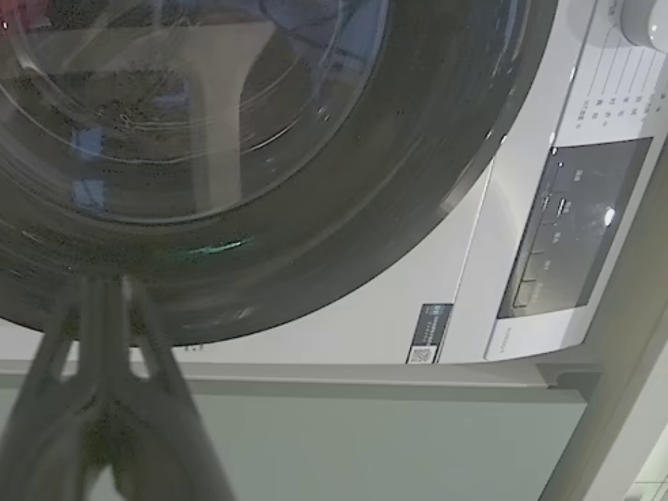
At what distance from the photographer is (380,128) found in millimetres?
481

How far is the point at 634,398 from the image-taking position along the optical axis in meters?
0.66

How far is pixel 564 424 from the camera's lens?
2.310 feet

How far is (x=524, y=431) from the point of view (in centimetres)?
70.4

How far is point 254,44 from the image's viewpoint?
454mm

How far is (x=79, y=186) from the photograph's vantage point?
18.82 inches

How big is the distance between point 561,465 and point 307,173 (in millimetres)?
428

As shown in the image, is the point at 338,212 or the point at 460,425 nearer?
the point at 338,212

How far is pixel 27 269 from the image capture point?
462 mm

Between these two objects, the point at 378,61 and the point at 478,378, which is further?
the point at 478,378

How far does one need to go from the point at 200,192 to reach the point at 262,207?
4.7cm

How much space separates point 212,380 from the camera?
0.61 meters

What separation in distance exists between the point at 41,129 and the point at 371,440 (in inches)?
16.76

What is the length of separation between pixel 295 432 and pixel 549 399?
9.02 inches

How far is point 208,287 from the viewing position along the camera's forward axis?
506mm

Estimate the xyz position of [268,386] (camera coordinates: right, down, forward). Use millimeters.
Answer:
(-59, 123, 622)

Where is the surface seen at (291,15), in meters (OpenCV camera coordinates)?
(-0.027, -0.156, 0.447)

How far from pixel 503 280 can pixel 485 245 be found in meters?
0.04

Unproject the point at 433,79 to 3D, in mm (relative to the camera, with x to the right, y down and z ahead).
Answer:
(62, -111, 464)

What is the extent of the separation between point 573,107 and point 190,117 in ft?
0.87

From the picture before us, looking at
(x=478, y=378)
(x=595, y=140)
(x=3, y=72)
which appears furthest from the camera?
(x=478, y=378)

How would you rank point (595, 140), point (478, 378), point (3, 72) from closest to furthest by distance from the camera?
1. point (3, 72)
2. point (595, 140)
3. point (478, 378)
